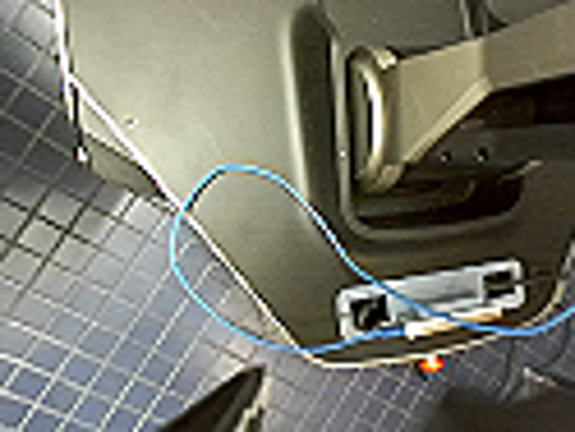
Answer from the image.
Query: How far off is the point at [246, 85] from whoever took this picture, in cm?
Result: 38.0 cm
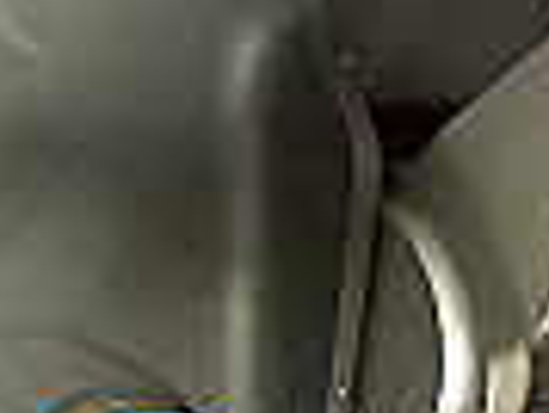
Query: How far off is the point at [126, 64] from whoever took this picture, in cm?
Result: 19.8 cm
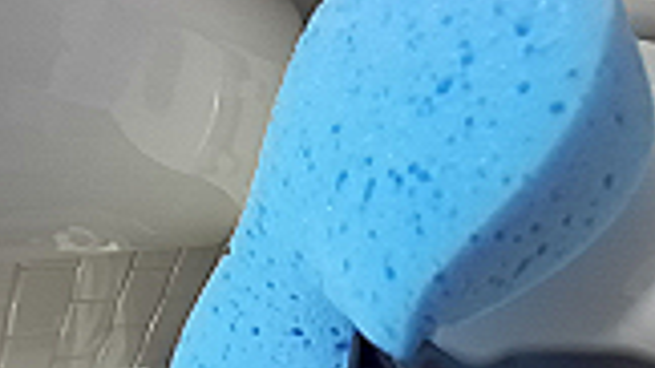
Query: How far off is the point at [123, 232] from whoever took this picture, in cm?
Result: 41.5 cm
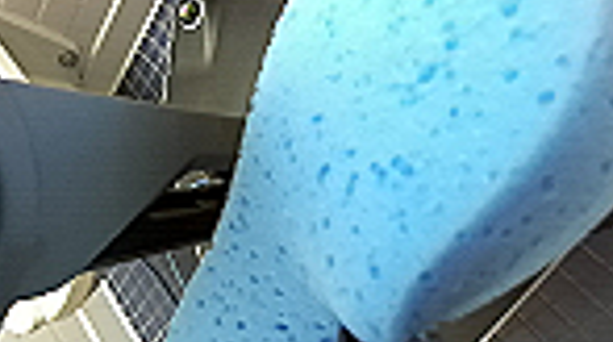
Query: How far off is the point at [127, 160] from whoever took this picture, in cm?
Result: 15.2 cm
